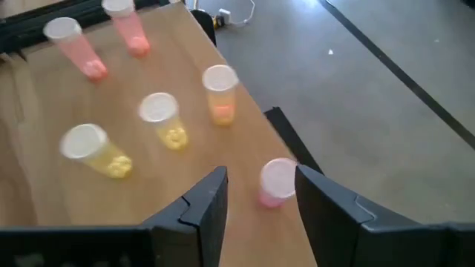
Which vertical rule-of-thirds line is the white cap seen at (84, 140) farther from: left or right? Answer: right
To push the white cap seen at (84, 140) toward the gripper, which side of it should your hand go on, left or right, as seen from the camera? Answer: left
